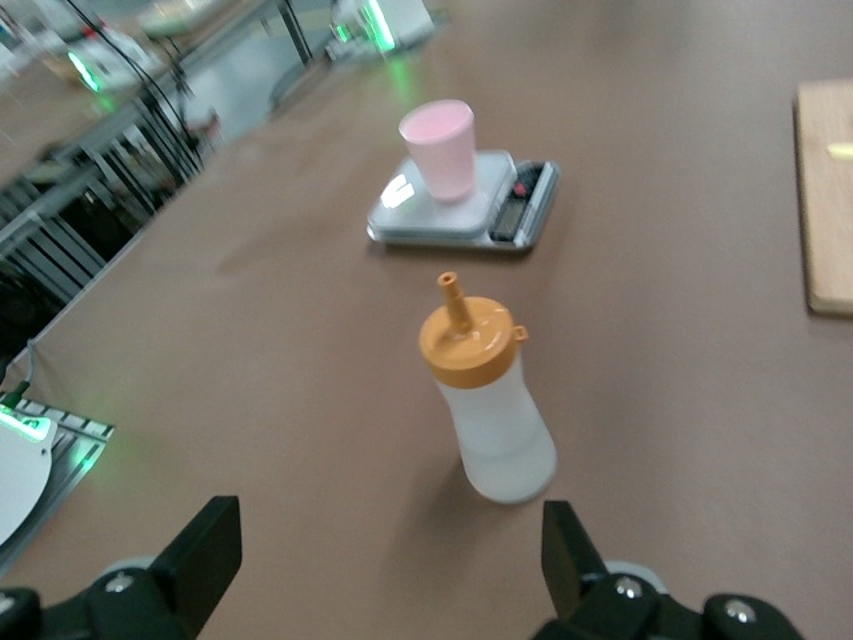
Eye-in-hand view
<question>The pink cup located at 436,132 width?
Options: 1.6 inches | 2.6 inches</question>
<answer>2.6 inches</answer>
